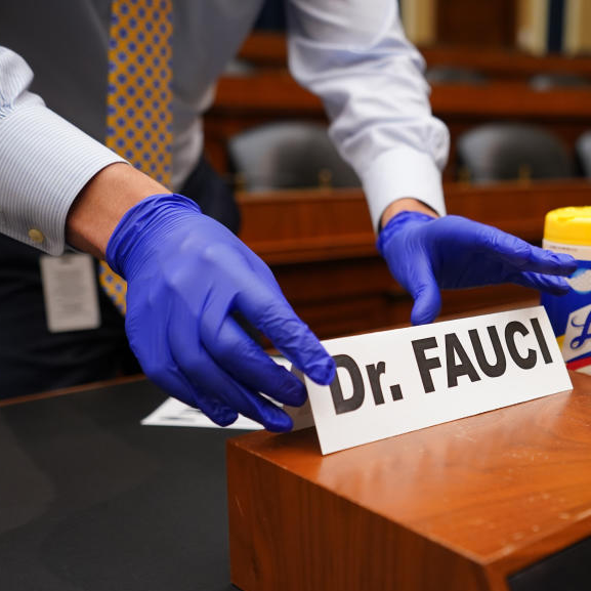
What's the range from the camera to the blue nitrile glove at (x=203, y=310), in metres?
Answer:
0.938 meters
